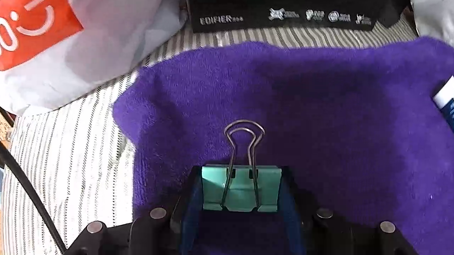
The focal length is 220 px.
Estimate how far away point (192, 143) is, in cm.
12.9
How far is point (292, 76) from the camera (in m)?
0.140
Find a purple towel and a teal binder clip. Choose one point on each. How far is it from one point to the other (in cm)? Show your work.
Purple towel: at (356, 125), depth ≈ 14.4 cm
Teal binder clip: at (235, 188), depth ≈ 11.1 cm
Gap in the image plane ≈ 9.4 cm
Depth gap = 14.4 - 11.1 = 3.3 cm
Total distance = sqrt(gap in the image plane^2 + depth gap^2) = sqrt(9.4^2 + 3.3^2) = 10.0 cm
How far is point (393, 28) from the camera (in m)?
0.226
